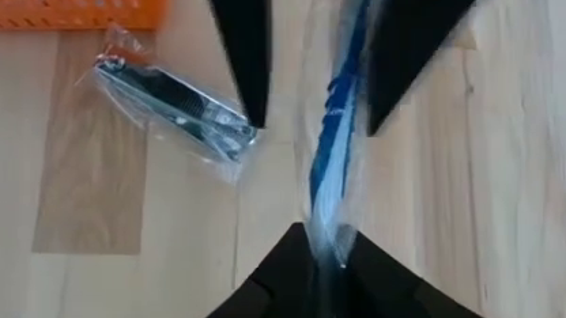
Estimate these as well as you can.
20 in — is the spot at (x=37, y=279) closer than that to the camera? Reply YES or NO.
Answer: YES
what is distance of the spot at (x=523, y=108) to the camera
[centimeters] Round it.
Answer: Looks like 24 cm.
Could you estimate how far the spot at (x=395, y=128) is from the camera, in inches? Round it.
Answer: The camera is 9 in from the spot at (x=395, y=128).
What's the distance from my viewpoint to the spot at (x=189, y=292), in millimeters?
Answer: About 194 mm from the camera.
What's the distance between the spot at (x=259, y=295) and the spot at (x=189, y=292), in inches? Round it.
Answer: Best guess: 5 in.
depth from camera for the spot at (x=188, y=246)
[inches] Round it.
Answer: Roughly 8 in.
